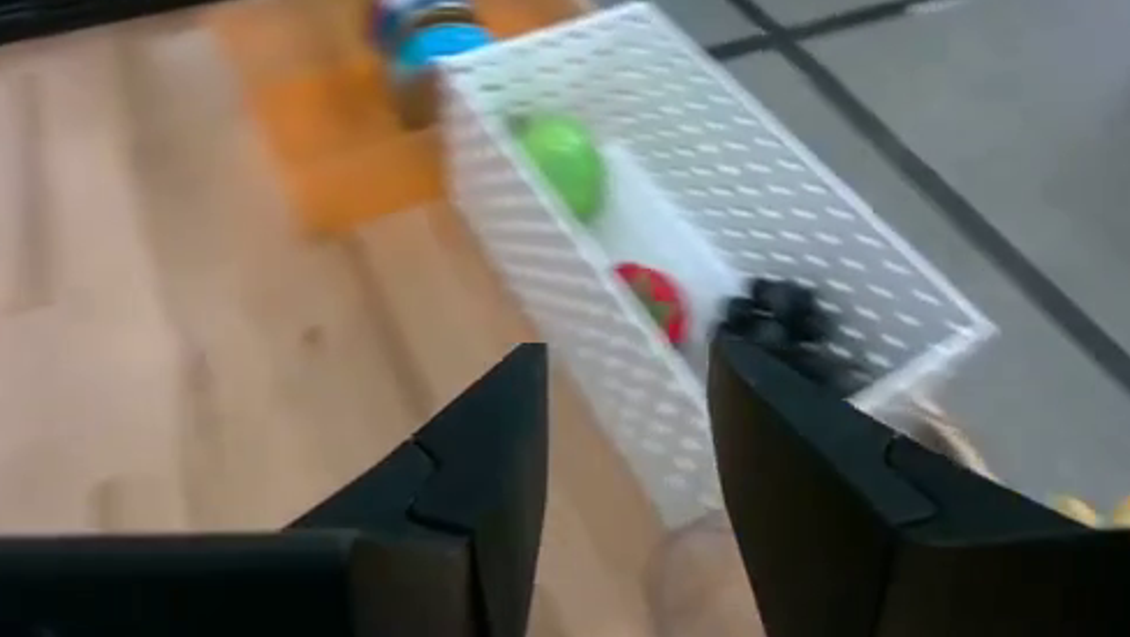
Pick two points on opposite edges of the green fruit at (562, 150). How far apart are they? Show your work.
True size ≈ 6.5 cm
Edge pixels: (537, 116), (601, 202)
Size in pixels = √((601 − 537)² + (202 − 116)²) = 107 px
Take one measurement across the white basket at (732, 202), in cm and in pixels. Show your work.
True size ≈ 17.8 cm
Edge pixels: (535, 322), (800, 146)
Size in pixels = √((800 − 535)² + (322 − 146)²) = 318 px
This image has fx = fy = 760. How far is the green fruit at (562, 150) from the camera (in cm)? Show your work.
Depth = focal length × true size / size in pixels = 760 × 6.5 / 107 = 46.2 cm
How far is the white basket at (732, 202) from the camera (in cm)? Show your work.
Depth = focal length × true size / size in pixels = 760 × 17.8 / 318 = 42.5 cm
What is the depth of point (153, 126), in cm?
55.0
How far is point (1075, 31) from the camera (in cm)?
226.8
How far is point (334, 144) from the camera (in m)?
0.55
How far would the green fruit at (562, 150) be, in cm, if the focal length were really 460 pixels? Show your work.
Depth = focal length × true size / size in pixels = 460 × 6.5 / 107 = 27.9 cm
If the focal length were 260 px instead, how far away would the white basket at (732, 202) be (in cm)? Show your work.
Depth = focal length × true size / size in pixels = 260 × 17.8 / 318 = 14.6 cm
